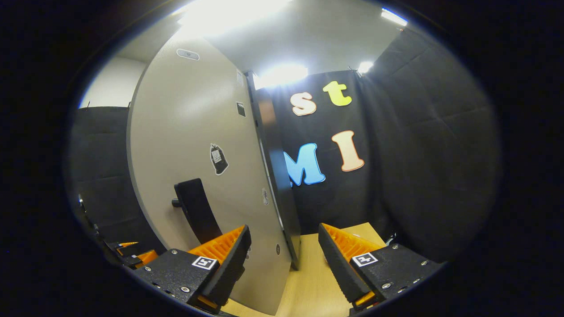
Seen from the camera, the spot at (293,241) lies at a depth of 41.5 cm.
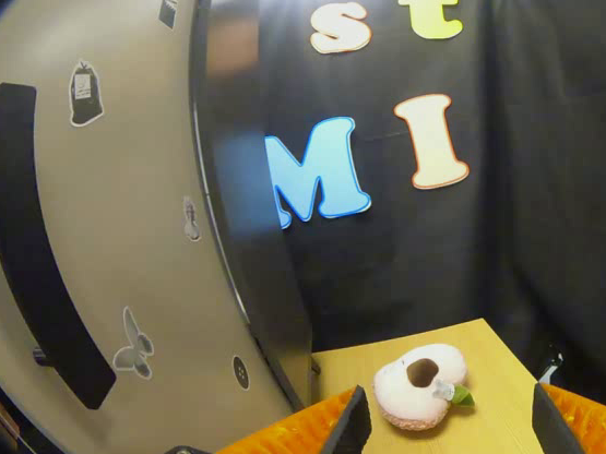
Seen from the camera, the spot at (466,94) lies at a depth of 82.7 cm.
